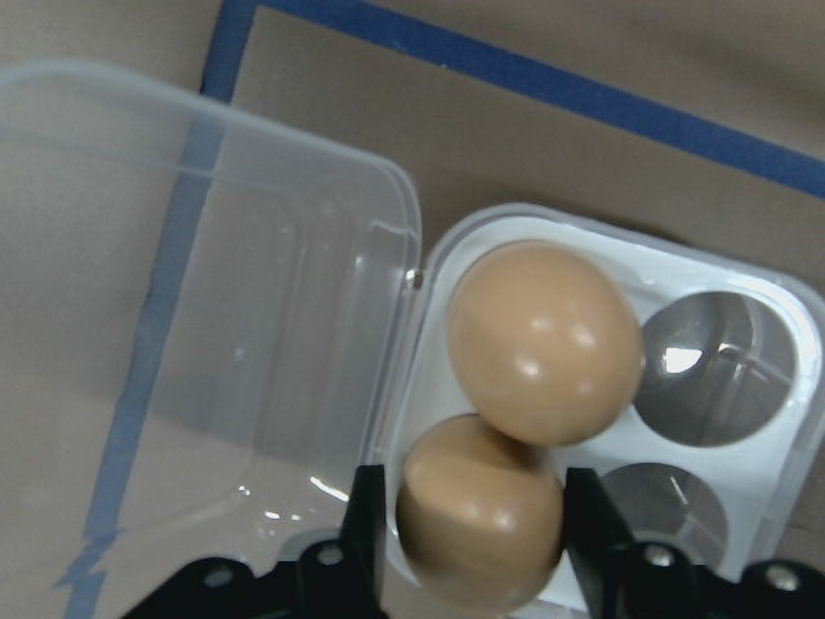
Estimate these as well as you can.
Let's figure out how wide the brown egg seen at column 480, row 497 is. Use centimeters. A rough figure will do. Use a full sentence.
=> A grasp on the brown egg seen at column 480, row 497 requires a jaw opening of about 4 centimeters.
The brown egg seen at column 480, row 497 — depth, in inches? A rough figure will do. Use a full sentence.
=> The brown egg seen at column 480, row 497 lies at roughly 5 inches from the camera.
